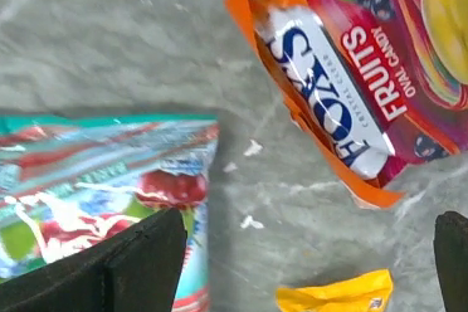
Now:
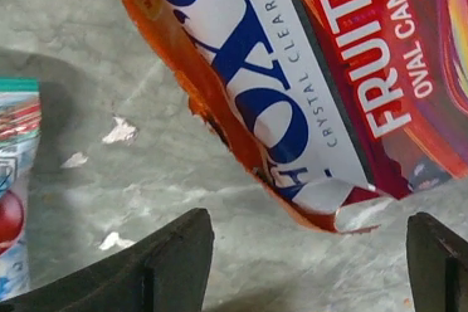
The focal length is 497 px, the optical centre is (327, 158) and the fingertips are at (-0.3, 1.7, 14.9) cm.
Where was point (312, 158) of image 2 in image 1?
[356, 134]
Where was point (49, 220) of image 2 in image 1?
[214, 206]
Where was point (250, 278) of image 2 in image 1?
[335, 254]
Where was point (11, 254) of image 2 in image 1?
[201, 209]
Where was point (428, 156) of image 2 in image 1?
[423, 132]
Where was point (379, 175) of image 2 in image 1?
[395, 144]
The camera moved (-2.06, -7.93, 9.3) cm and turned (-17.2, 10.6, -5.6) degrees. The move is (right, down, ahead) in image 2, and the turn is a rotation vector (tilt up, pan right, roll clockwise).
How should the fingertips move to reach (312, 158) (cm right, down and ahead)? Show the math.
In image 1: (356, 134)
Lens distortion: small
Without the rotation = (356, 134) rotated by (17.2, -10.6, 5.6) degrees = (272, -25)
Disparity in y = -25 − 158 = -183 px
Pixels from centre = -25 − 158 = -183 px
Depth = (focal length × move down − pixels from centre × move ahead) ÷ disparity = (497 × (-7.93) − (-183) × 9.3) ÷ (-183) = (-3941.21 − (-1701.9)) ÷ (-183) = -2239.31 ÷ (-183) = 12.2 cm
Right of the camera = (x − centre x) × depth ÷ focal length = (312 − 327) × 12.2 ÷ 497 = -0.4 cm
Down from the camera = (y − centre y) × depth ÷ focal length = (158 − 158) × 12.2 ÷ 497 = 0.0 cm
Offset = (right, down, depth) − fingertips = (-0.4, 0.0, 12.2) − (-0.3, 1.7, 14.9) = (-0.1, -1.7, -2.7) cm
If I closed now, would that point be between the fingertips? no
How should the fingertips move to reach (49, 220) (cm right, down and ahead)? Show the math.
In image 1: (214, 206)
Lens distortion: small
Without the rotation = (214, 206) rotated by (17.2, -10.6, 5.6) degrees = (111, 36)
Disparity in y = 36 − 220 = -184 px
Pixels from centre = 36 − 158 = -122 px
Depth = (focal length × move down − pixels from centre × move ahead) ÷ disparity = (497 × (-7.93) − (-122) × 9.3) ÷ (-184) = (-3941.21 − (-1134.6)) ÷ (-184) = -2806.61 ÷ (-184) = 15.3 cm
Right of the camera = (x − centre x) × depth ÷ focal length = (49 − 327) × 15.3 ÷ 497 = -8.6 cm
Down from the camera = (y − centre y) × depth ÷ focal length = (220 − 158) × 15.3 ÷ 497 = 1.9 cm
Offset = (right, down, depth) − fingertips = (-8.6, 1.9, 15.3) − (-0.3, 1.7, 14.9) = (-8.3, 0.2, 0.4) cm
If I closed now, would that point be between the fingertips? no
